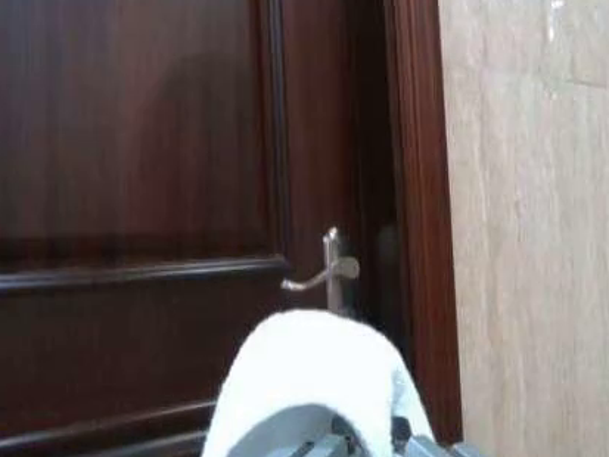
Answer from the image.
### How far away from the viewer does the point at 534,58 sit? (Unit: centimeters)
74.0cm

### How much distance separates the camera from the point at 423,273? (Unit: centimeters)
61.6cm

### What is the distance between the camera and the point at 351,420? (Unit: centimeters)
16.4cm

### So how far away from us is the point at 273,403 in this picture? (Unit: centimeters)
16.8cm

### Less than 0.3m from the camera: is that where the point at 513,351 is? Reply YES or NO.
NO

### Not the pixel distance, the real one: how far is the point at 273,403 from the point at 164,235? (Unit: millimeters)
470mm

